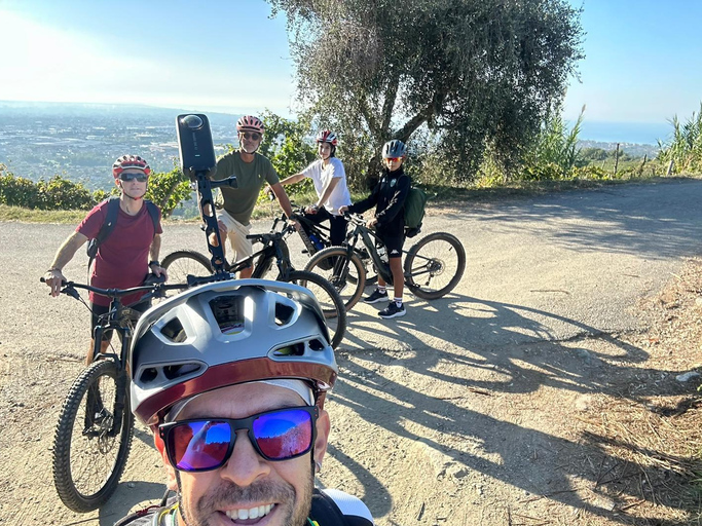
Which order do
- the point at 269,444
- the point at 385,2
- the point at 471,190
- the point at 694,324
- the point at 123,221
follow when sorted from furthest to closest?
the point at 471,190 > the point at 385,2 > the point at 694,324 > the point at 123,221 > the point at 269,444

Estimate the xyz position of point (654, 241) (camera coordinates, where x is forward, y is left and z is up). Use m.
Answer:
(8.46, -5.35, 0.37)

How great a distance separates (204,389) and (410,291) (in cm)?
531

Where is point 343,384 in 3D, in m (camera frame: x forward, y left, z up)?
(4.28, 0.07, -1.10)

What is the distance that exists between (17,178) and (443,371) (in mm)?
14965

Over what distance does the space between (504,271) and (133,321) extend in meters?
5.38

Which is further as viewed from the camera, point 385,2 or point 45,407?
point 385,2

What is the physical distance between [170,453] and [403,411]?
293 cm

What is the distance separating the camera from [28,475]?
311cm

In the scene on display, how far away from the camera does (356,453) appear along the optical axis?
135 inches

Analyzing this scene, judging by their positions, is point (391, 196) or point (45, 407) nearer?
point (45, 407)

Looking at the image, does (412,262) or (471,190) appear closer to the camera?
(412,262)

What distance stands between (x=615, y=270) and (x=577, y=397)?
3702mm

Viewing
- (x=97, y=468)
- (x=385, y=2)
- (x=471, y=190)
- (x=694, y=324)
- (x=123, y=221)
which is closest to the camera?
(x=97, y=468)

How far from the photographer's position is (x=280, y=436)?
1.25 metres

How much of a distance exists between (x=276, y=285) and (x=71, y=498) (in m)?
2.37

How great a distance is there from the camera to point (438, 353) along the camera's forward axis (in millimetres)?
4811

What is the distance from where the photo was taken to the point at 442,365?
462cm

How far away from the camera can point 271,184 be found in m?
5.37

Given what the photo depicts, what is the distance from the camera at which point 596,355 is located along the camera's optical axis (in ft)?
15.7

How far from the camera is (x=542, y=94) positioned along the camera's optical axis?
39.6 ft

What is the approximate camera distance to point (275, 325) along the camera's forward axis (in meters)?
1.38

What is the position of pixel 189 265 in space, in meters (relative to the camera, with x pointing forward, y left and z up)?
(5.73, 1.97, -0.03)
